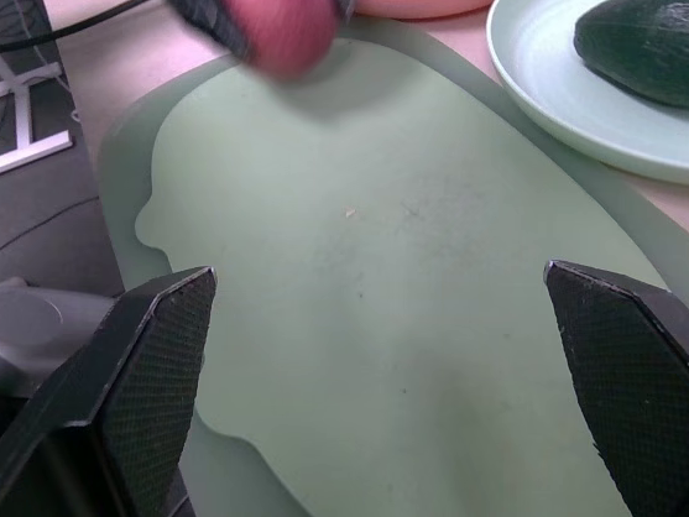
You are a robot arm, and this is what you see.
Query: What depth would a depth sensor at the camera report for the point at x=577, y=99? A rough figure will do. Say it as you would aloud.
Result: twenty-four centimetres
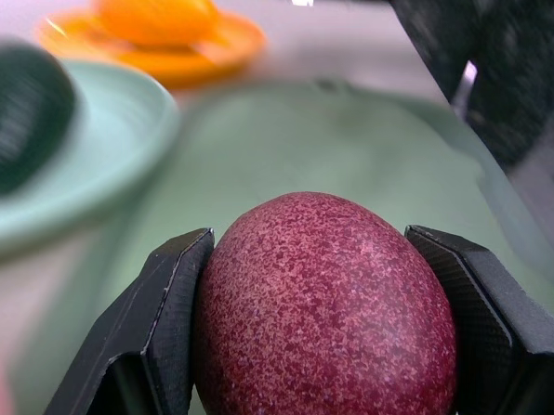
Query: What depth would a depth sensor at the camera report for the point at x=211, y=378? A rough figure will do. Say it as you would aloud.
Result: seven centimetres
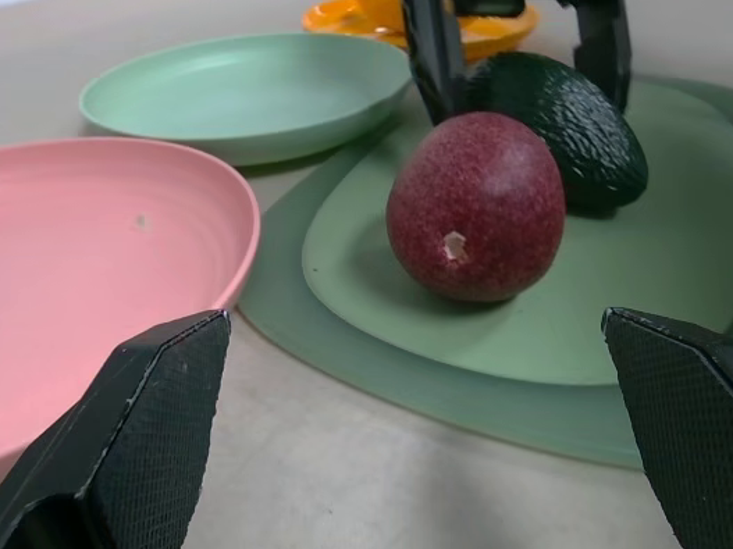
Query: What depth would a depth sensor at the camera report for the point at x=683, y=96? A rough figure will do. Say it as you would aloud.
Result: thirty-three centimetres
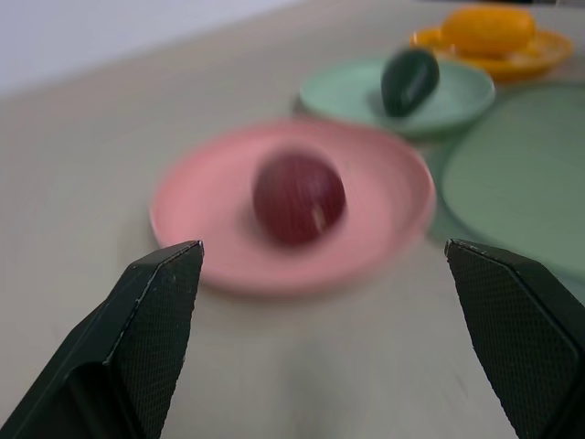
Query: What depth would a depth sensor at the camera report for the point at x=427, y=40? A rough figure will do. Say it as you would aloud.
Result: forty-eight centimetres
